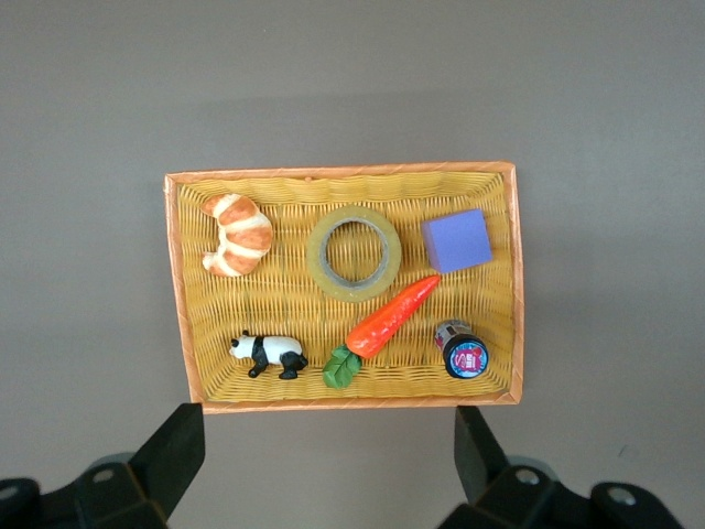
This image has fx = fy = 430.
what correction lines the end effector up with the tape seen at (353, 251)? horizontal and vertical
0.6 cm right, then 5.1 cm up

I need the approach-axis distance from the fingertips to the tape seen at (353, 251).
~38.8 cm

